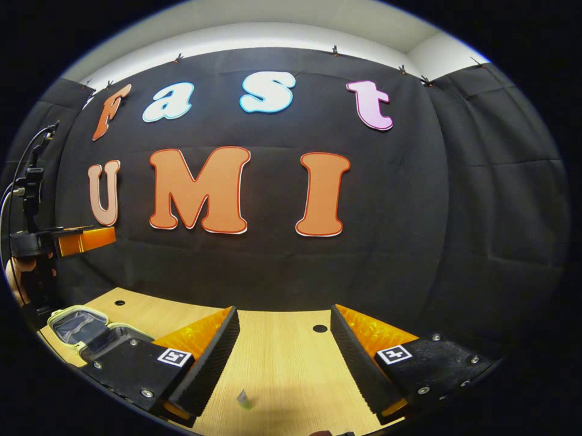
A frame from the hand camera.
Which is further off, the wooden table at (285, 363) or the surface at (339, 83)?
the surface at (339, 83)
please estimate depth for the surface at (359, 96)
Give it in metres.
0.543 metres
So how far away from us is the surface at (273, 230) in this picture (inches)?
24.1 inches
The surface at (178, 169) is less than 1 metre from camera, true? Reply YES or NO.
YES
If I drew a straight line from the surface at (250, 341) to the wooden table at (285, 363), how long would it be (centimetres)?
15.1 centimetres
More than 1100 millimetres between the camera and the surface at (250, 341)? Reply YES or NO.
NO
